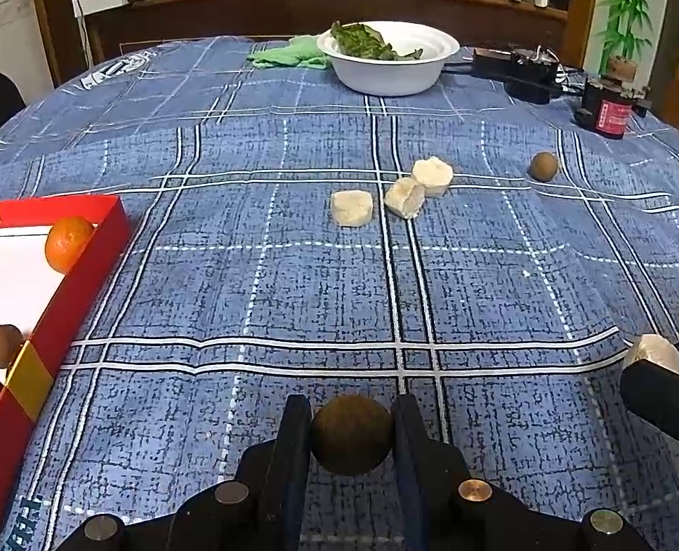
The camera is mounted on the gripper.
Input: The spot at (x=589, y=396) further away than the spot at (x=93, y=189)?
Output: No
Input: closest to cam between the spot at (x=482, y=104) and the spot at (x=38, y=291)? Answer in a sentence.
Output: Weighing the spot at (x=482, y=104) against the spot at (x=38, y=291) for camera distance, the nearer is the spot at (x=38, y=291).
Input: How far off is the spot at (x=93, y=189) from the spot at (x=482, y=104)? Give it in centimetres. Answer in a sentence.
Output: Taking depth into account, the spot at (x=482, y=104) and the spot at (x=93, y=189) are 38.0 centimetres apart.
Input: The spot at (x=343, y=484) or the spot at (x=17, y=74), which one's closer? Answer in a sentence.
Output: Weighing the spot at (x=17, y=74) against the spot at (x=343, y=484) for camera distance, the nearer is the spot at (x=343, y=484).
